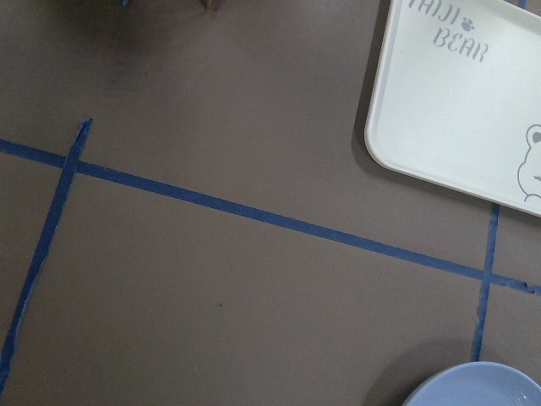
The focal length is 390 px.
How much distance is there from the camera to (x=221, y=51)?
14.06 inches

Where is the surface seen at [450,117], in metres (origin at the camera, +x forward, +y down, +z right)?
(0.404, -0.090, 0.184)

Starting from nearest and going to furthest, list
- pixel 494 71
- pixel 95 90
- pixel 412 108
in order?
pixel 95 90 < pixel 412 108 < pixel 494 71

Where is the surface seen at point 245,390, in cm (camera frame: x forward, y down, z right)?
(32.9, 15.5, -2.1)

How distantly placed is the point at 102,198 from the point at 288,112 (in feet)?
0.587

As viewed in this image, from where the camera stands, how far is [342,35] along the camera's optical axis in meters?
0.387

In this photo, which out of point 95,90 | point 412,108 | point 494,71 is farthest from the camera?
point 494,71

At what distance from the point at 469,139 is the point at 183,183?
293mm

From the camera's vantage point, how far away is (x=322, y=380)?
34.5 centimetres

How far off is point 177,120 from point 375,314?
0.249 metres

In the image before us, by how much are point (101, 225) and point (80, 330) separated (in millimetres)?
83

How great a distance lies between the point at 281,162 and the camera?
1.175 ft

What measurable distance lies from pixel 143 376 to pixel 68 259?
0.110 metres

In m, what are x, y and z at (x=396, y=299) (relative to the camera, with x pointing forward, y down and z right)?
(0.369, 0.089, 0.117)

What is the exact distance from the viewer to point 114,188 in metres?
0.323

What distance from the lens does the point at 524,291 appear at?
40.3 centimetres

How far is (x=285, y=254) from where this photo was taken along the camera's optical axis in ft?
1.147

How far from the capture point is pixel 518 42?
0.435 meters

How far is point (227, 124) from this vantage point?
1.151ft

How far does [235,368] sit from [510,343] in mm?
278

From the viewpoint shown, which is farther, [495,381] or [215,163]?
[495,381]
